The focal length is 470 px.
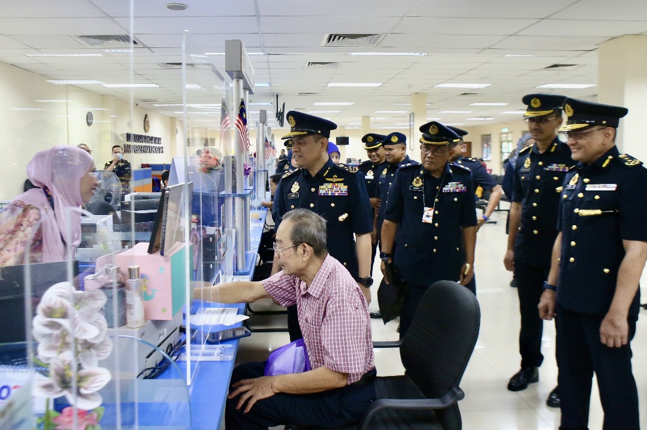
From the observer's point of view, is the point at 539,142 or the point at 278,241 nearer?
the point at 278,241

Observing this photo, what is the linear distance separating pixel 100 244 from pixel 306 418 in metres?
0.90

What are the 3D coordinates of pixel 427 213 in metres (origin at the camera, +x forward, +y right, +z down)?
(2.52, 0.55, -0.01)

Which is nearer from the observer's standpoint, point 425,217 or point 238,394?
point 238,394

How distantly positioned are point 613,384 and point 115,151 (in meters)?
2.27

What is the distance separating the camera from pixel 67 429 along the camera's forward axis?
0.66 metres

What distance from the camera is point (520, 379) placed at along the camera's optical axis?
8.90ft

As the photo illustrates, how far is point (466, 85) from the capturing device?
9.47 m

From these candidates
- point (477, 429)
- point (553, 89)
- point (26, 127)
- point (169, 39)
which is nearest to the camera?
point (26, 127)

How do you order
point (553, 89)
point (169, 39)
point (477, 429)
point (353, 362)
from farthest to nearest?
1. point (553, 89)
2. point (169, 39)
3. point (477, 429)
4. point (353, 362)

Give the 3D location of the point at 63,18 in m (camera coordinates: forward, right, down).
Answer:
(4.41, -2.42, -1.82)

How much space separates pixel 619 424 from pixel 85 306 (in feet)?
6.64

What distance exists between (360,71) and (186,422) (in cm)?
724

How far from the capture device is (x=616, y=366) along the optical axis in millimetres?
1869

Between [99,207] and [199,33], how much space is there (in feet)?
11.4

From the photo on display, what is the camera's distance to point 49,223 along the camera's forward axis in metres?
0.75

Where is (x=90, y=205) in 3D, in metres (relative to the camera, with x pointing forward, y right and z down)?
(1.25, -0.62, -0.03)

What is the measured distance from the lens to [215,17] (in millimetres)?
4445

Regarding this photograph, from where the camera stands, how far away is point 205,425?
1150mm

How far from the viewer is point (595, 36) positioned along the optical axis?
5.20 m

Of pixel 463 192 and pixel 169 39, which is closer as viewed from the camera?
pixel 463 192

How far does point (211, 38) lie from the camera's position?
5199mm

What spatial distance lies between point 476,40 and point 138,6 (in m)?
3.58
